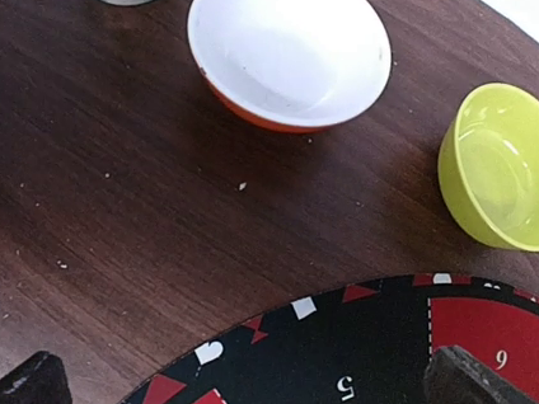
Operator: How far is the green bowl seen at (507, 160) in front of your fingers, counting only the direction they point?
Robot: approx. 18.5 cm
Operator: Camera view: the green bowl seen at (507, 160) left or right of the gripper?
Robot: right
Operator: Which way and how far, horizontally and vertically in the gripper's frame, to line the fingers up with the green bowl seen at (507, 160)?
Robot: right: 19.2 cm, down: 2.8 cm
